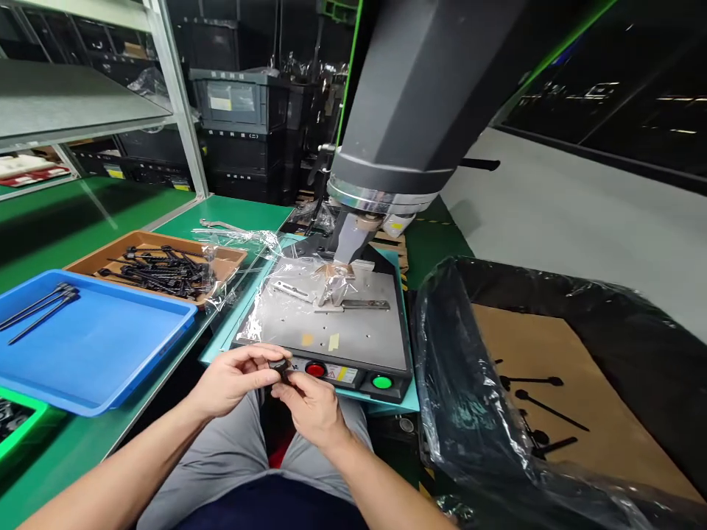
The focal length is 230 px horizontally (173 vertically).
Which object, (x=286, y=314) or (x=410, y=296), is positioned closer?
(x=286, y=314)

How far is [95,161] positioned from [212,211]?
118.7 cm

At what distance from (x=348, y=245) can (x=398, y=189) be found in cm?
16.3

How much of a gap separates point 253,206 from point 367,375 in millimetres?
1051

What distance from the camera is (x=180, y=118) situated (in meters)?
0.65

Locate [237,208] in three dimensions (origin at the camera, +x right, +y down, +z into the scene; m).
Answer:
(-0.569, -0.374, 1.040)

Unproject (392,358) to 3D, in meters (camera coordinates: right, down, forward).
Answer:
(0.079, 0.267, 0.531)

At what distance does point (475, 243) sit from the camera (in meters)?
2.66

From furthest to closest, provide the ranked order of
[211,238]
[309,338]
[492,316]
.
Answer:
[492,316] > [211,238] > [309,338]

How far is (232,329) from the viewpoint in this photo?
53.1 cm

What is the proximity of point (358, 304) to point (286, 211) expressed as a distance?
2.669 feet

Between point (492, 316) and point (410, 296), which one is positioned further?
point (410, 296)

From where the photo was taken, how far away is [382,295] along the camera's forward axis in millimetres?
683

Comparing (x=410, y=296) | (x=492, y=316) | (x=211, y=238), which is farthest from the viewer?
(x=410, y=296)

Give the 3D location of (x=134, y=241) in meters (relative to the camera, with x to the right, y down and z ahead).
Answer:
(-0.653, -0.095, 0.557)

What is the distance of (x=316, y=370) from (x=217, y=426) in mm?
237

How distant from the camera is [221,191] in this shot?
136.4 cm

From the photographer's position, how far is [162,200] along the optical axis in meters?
1.17

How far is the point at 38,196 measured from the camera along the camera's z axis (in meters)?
0.63

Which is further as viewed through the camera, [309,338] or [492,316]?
[492,316]

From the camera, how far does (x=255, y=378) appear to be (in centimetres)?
25.7

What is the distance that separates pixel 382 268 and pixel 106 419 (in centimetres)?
77.0

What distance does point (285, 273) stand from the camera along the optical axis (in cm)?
62.3
